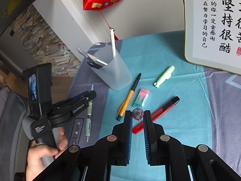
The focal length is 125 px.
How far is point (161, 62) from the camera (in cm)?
33.1
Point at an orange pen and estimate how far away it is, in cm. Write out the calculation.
Location: (129, 98)
Endpoints: (117, 119), (141, 75)
Size in pixels = √((141 − 117)² + (119 − 75)²) = 50 px
Actual size ≈ 12.7 cm
Distance = focal length × actual size ÷ size in pixels = 125 × 12.7 ÷ 50 = 31.8 cm
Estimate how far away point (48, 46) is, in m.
0.93
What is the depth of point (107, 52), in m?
0.30
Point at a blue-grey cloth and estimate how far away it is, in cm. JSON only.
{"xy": [229, 105], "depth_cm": 20.8}
